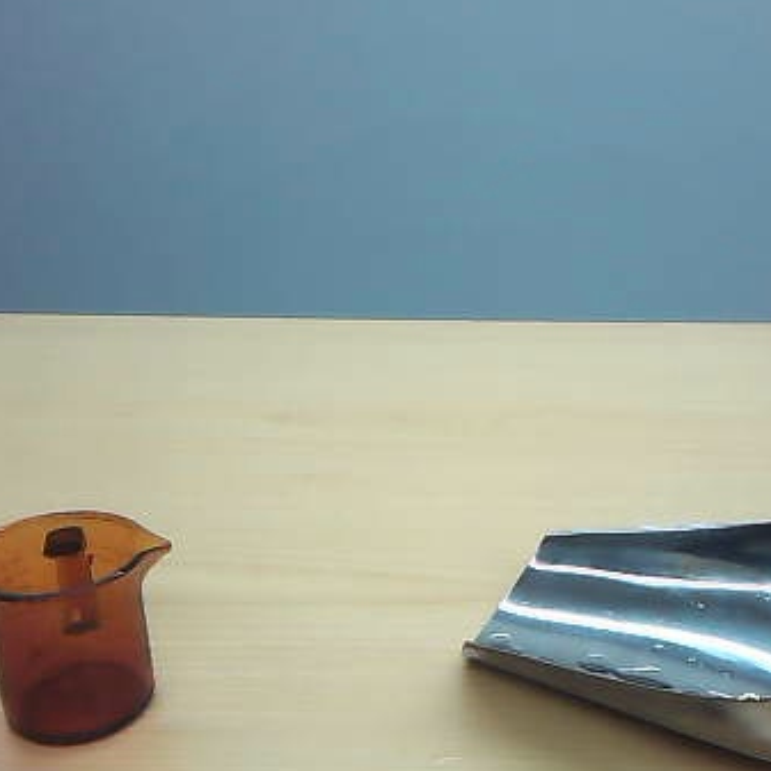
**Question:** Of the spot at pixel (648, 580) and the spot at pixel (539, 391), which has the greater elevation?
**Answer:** The spot at pixel (648, 580) is higher.

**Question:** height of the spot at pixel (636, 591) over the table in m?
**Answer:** Its height is 0.02 m.

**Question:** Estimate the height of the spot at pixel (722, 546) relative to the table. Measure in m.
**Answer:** Its height is 0.03 m.

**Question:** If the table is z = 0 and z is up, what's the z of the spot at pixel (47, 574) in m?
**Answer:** It's 0.05 m up.

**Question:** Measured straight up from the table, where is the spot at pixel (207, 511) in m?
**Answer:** Its height is 0.00 m.

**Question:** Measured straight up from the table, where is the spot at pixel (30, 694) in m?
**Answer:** It's 0.02 m up.

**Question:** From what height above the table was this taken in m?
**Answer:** It's 0.24 m up.

